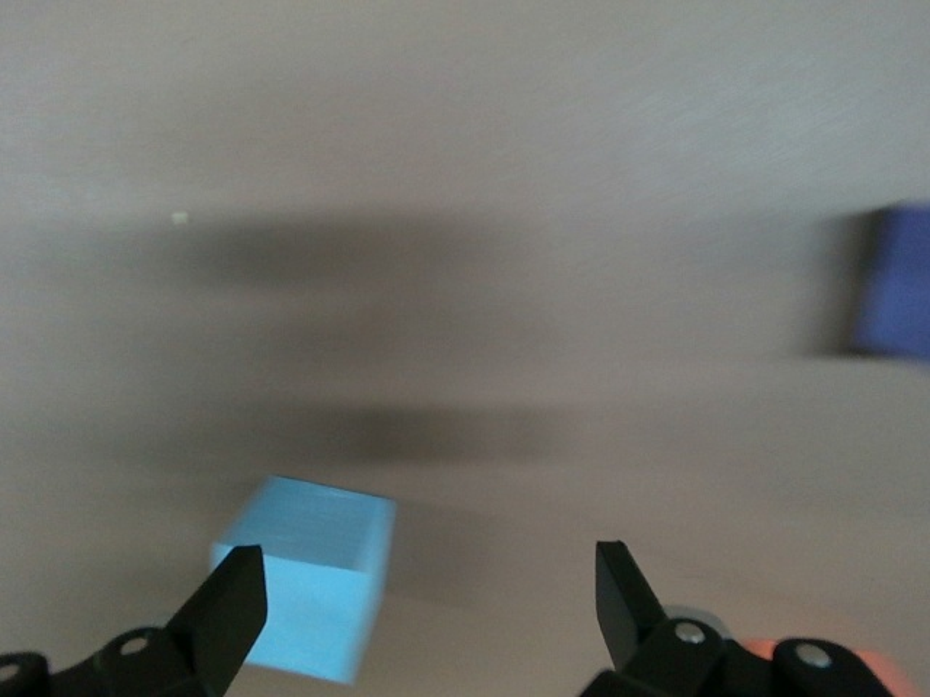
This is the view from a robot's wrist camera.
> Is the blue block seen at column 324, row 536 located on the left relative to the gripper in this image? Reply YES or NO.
YES
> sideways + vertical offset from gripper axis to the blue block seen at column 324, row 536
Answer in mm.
left 51 millimeters; down 30 millimeters
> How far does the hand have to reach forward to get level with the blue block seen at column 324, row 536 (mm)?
78 millimeters
